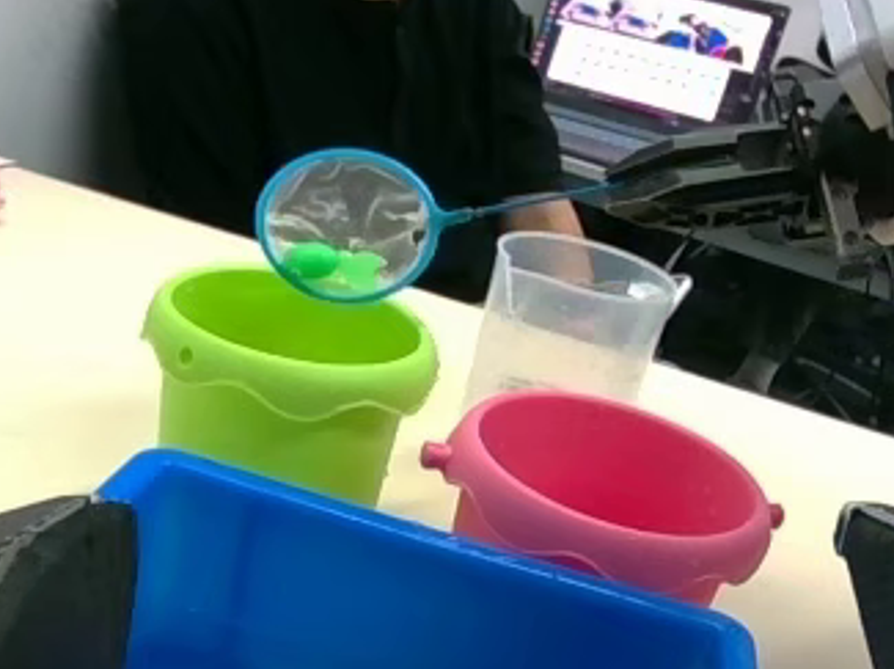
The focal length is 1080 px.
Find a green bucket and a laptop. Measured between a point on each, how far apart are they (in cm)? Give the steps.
Green bucket: pixel (287, 386), depth ≈ 37.4 cm
Laptop: pixel (647, 61), depth ≈ 140.5 cm
Difference across the image ≈ 59.6 cm
Depth difference = 140.5 - 37.4 = 103.1 cm
Straight-line distance = sqrt(difference across the image^2 + depth difference^2) = sqrt(59.6^2 + 103.1^2) = 119.1 cm
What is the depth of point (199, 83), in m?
0.907
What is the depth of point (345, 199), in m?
0.418
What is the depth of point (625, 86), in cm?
142.0
